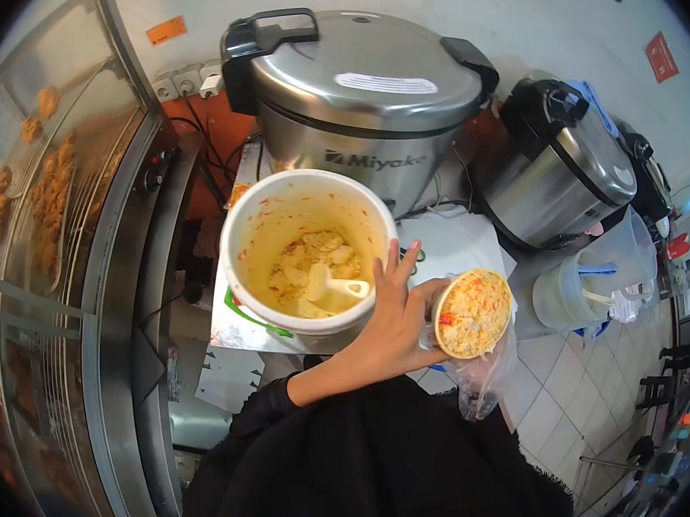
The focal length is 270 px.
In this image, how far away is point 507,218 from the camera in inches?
21.58

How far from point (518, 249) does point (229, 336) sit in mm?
736

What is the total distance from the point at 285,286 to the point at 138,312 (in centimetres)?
36.7

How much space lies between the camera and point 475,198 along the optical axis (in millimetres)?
622

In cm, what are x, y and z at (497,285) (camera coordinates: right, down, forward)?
(15.1, 2.7, 23.2)

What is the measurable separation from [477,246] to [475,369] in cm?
42.1

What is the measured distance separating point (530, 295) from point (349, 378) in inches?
22.20

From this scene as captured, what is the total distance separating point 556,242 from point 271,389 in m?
0.67

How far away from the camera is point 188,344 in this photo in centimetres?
105.4

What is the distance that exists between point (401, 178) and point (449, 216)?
0.20 m

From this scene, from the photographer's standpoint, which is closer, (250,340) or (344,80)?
(344,80)

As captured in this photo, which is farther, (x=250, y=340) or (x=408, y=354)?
(x=250, y=340)

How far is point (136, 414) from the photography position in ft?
1.27

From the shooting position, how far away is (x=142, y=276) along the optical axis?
491 millimetres

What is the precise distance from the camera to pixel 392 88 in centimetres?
25.7

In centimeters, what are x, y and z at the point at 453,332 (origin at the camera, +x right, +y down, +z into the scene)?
(10.2, 7.0, 23.0)

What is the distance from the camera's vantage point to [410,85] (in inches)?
10.31

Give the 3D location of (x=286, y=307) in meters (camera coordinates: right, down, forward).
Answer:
(-0.112, 0.094, 0.491)

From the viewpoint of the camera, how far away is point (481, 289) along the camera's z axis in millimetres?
226

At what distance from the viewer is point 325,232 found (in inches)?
19.40
